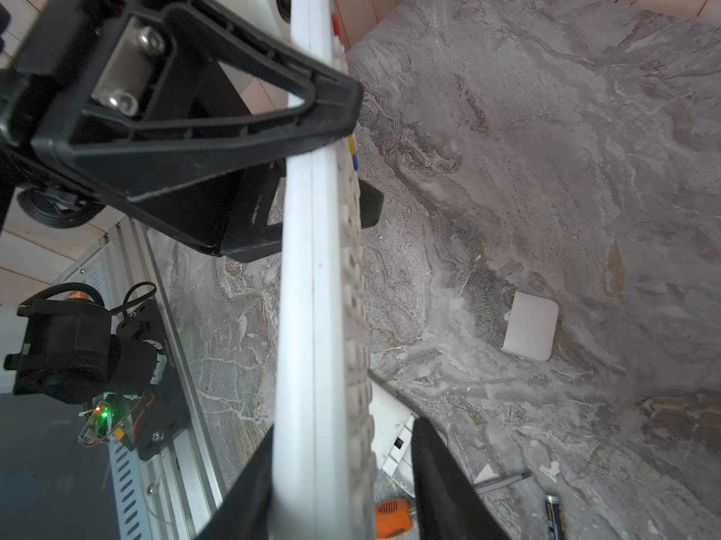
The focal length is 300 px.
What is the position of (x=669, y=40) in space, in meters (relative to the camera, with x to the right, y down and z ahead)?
(0.347, -0.242, 0.351)

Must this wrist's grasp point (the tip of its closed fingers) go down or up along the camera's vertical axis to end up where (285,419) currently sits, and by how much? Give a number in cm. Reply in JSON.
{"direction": "up", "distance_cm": 1.7}

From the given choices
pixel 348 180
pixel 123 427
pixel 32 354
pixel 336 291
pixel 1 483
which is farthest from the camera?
pixel 1 483

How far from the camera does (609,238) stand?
0.960 feet

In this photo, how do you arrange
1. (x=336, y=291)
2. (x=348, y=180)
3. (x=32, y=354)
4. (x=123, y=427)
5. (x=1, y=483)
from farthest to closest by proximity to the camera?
(x=1, y=483) > (x=123, y=427) > (x=32, y=354) > (x=348, y=180) > (x=336, y=291)

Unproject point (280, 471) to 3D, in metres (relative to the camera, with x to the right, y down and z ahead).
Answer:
(-0.017, 0.041, 0.065)

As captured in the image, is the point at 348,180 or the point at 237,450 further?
the point at 237,450

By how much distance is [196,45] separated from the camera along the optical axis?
0.332ft

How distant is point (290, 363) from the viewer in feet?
0.234

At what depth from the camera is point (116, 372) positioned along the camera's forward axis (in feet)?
1.086

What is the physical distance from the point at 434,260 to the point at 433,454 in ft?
0.890

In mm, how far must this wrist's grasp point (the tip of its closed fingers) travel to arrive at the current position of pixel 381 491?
222

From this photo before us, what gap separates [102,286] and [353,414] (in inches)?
24.22

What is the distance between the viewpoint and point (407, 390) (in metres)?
0.295

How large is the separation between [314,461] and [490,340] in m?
0.263

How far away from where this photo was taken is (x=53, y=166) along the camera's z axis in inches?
3.36

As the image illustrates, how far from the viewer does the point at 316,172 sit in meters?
0.086

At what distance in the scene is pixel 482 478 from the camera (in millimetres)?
253

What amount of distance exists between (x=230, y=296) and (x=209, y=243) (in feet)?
0.990

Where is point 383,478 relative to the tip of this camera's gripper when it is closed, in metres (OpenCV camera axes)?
(0.025, 0.126, 0.179)

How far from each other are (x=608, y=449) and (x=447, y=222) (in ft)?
0.749

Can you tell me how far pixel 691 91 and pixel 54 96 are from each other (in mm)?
506

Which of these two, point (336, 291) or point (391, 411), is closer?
point (336, 291)

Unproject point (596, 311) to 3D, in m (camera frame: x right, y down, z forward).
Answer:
(0.206, 0.034, 0.274)

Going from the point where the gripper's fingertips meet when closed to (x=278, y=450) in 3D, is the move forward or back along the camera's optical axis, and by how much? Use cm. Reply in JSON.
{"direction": "back", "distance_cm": 2.8}

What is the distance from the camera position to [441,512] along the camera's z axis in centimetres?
7.1

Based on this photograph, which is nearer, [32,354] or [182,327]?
[32,354]
